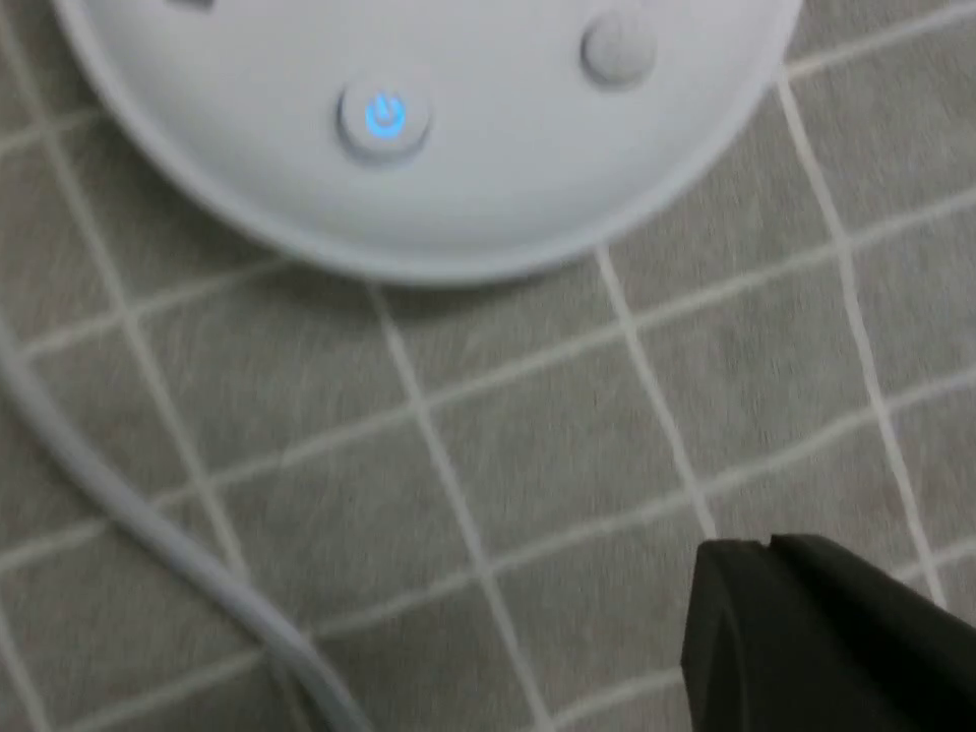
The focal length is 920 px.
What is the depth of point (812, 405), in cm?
20.7
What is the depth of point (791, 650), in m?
0.093
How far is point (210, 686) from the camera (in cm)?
19.4
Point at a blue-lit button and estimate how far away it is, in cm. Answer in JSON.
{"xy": [379, 140], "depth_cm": 16.2}
